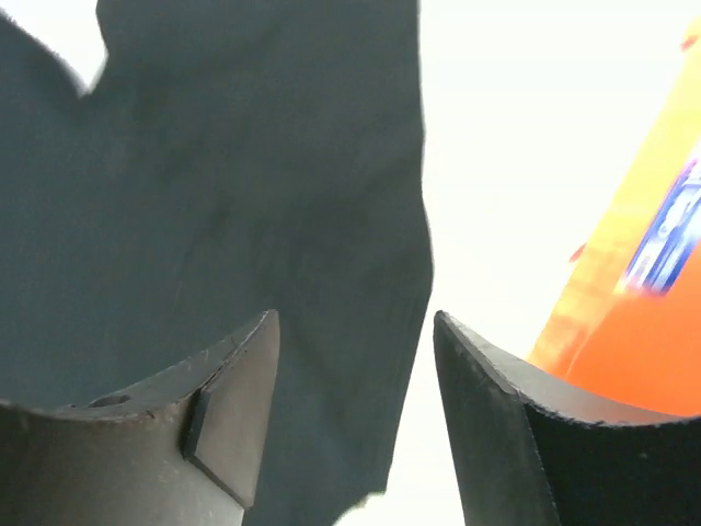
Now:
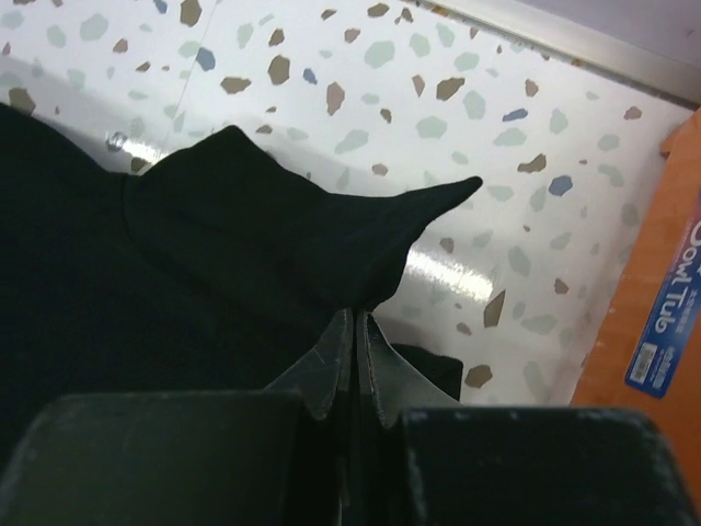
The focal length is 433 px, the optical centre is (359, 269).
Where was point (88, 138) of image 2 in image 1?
out of view
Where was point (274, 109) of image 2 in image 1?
out of view
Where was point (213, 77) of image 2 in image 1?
out of view
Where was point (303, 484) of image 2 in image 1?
on the gripper
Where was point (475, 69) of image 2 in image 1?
out of view
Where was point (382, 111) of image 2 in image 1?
out of view
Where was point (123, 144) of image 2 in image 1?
out of view
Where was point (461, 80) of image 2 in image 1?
out of view
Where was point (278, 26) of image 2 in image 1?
out of view
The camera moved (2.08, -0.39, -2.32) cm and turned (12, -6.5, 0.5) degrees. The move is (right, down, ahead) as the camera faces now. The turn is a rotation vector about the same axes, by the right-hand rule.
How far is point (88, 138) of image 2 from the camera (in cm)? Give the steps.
Same point in image 1: out of view, so can't triangulate
Estimated depth ~ 28.7 cm
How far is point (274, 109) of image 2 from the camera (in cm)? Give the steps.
Same point in image 1: out of view, so can't triangulate
Estimated depth ~ 28.2 cm
